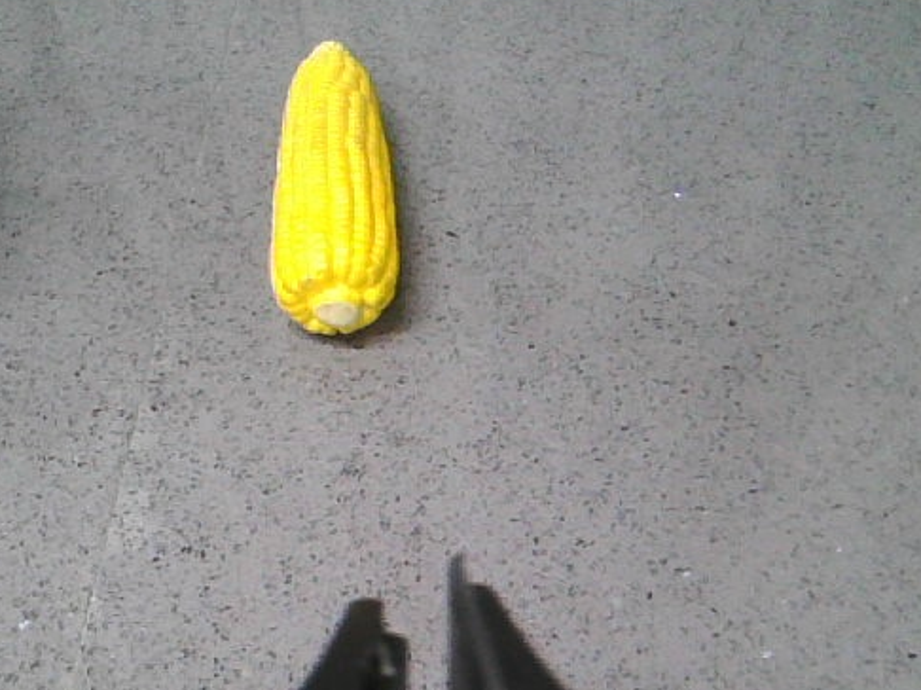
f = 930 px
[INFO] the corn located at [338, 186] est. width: 5 centimeters
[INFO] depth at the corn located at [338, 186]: 38 centimeters
